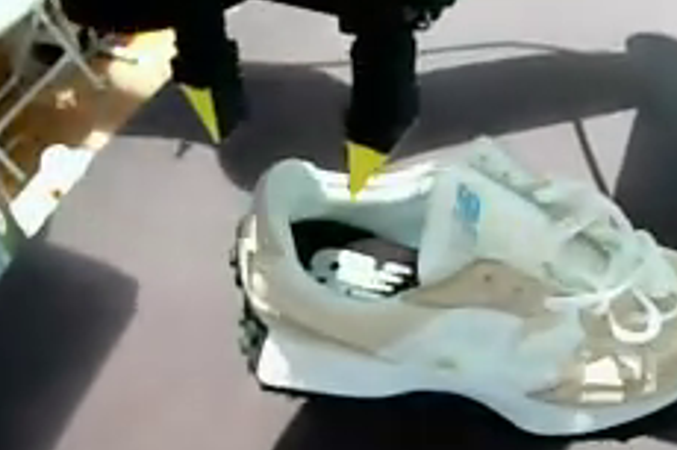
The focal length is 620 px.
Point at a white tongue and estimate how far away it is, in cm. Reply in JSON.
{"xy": [481, 216], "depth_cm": 27.8}
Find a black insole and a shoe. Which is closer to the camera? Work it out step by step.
Black insole: pixel (369, 269), depth ≈ 34.2 cm
Shoe: pixel (495, 283), depth ≈ 27.6 cm
Depths: 27.6 < 34.2
Closer to the camera: shoe
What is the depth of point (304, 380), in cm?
32.9
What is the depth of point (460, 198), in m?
0.276
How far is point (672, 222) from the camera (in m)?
0.439
